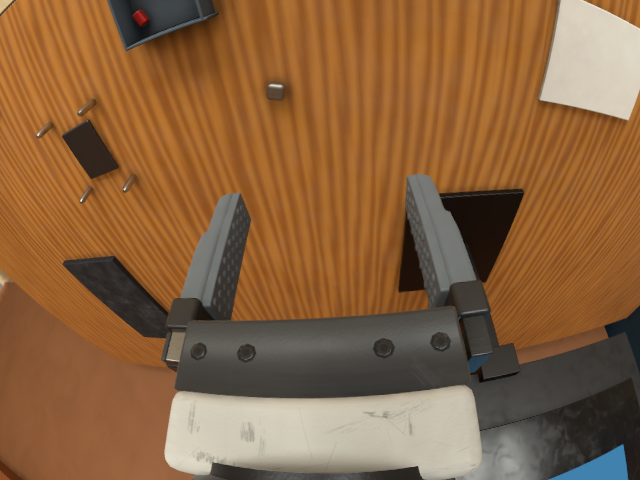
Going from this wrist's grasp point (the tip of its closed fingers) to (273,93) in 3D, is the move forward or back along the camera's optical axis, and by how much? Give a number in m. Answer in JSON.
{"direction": "forward", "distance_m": 0.304}

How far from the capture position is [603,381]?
0.393m

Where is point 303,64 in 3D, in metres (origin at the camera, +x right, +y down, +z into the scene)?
(-0.025, -0.268, 0.418)

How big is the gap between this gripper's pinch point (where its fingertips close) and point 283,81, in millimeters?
392

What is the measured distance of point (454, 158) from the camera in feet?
1.772

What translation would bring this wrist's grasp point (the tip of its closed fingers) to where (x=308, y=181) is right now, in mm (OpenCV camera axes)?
(-24, -96, 464)

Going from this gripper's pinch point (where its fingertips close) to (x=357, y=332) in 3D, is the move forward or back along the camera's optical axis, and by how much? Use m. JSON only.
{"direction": "back", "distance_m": 0.062}

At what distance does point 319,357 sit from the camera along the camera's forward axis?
65 mm

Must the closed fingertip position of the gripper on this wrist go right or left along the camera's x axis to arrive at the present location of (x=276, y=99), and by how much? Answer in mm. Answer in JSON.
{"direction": "left", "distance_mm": 70}

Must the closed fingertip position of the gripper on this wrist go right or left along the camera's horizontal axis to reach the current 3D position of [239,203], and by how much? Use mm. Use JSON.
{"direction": "left", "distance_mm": 35}

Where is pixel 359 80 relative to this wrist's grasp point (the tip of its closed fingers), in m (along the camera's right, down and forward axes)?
(0.060, -0.232, 0.307)

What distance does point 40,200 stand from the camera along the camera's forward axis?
1.994ft

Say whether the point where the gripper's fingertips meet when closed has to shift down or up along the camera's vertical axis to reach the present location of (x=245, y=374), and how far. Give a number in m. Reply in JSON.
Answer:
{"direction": "down", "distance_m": 0.048}

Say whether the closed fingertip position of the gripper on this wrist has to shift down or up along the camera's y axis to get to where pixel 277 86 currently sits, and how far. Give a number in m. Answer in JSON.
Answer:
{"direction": "up", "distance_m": 0.216}

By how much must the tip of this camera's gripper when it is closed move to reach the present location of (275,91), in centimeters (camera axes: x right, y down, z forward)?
(-7.0, -21.0, 30.2)

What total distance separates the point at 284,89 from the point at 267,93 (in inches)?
1.07

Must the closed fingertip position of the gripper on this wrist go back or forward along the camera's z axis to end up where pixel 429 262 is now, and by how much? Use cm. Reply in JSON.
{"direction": "back", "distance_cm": 3.5}

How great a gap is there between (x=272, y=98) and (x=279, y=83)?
26 millimetres

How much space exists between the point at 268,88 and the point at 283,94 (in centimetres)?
2.5

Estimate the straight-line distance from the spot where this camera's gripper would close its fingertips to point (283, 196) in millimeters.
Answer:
504
